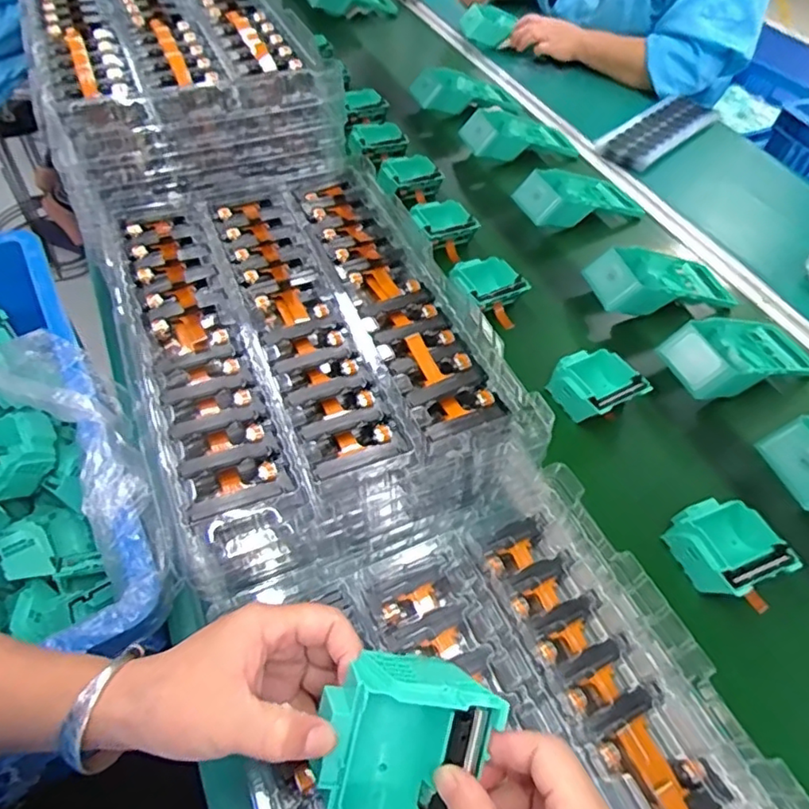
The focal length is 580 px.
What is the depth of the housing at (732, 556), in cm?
48.9
